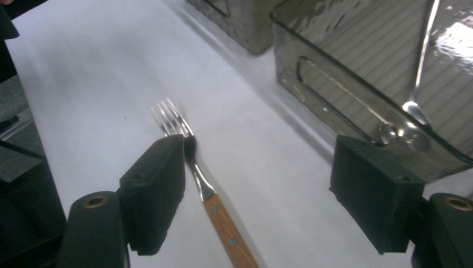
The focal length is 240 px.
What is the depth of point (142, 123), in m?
0.247
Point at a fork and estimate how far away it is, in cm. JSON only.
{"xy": [173, 124], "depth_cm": 24.0}
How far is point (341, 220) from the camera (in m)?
0.179
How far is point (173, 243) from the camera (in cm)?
19.3
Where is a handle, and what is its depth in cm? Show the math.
Pixel: (227, 229)
Endpoints: (221, 239), (236, 230)
Size in the image = sqrt((236 - 221)**2 + (239 - 230)**2) = 17 px
True size ~ 1.4 cm
Distance from the camera = focal length * true size / size in the image = 240 * 1.4 / 17 = 19.8 cm
